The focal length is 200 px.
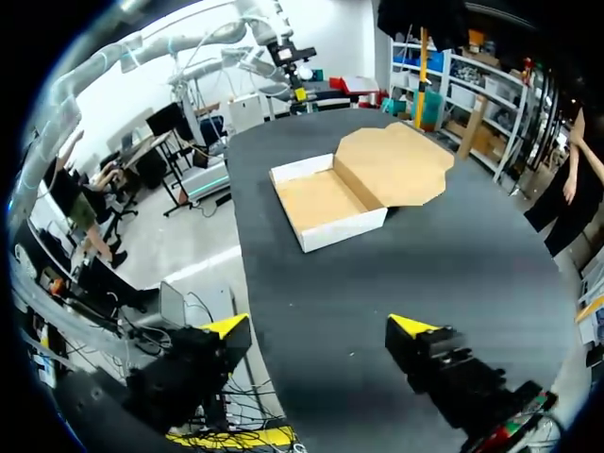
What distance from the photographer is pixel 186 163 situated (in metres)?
2.233

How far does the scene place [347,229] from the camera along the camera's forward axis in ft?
0.977

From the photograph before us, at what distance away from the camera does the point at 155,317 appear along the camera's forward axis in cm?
67.7

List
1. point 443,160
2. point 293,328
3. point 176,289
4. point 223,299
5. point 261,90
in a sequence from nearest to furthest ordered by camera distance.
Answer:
point 293,328
point 443,160
point 223,299
point 176,289
point 261,90

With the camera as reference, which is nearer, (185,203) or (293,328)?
(293,328)

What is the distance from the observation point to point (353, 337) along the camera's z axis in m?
0.224

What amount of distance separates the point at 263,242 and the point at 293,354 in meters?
0.187

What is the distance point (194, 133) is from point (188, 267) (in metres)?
1.246

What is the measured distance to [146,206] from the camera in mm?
1844

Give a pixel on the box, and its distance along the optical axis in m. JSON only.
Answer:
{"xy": [326, 203], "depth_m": 0.367}

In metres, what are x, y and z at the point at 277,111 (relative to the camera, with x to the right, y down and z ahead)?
(-0.665, -2.300, 2.910)

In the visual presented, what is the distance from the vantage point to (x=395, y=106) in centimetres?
217.6

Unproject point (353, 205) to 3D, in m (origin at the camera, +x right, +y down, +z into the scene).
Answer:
(0.070, -0.068, 0.359)

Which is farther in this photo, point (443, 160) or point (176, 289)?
point (176, 289)

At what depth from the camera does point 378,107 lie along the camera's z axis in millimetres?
2768

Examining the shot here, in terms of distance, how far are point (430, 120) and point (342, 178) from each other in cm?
274.7

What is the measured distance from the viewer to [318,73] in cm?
158.7

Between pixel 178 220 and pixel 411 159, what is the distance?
6.375ft
